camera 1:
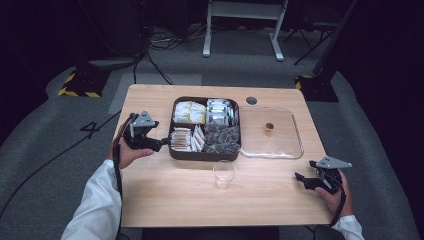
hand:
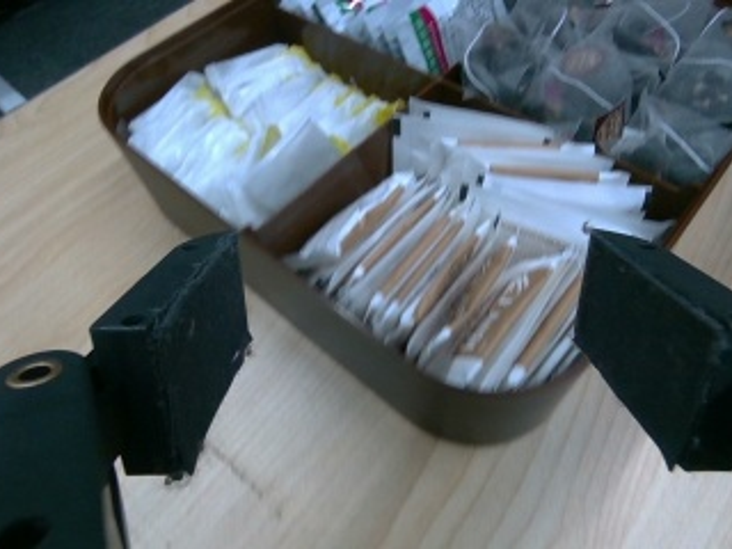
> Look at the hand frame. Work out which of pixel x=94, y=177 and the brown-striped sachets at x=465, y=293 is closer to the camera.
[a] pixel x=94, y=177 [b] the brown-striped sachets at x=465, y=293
[b] the brown-striped sachets at x=465, y=293
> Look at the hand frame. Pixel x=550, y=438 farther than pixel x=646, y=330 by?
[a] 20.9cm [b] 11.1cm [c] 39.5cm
[b] 11.1cm
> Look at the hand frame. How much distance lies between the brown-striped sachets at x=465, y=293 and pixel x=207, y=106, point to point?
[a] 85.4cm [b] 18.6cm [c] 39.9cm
[b] 18.6cm
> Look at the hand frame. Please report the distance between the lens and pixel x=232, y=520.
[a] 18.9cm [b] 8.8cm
[a] 18.9cm
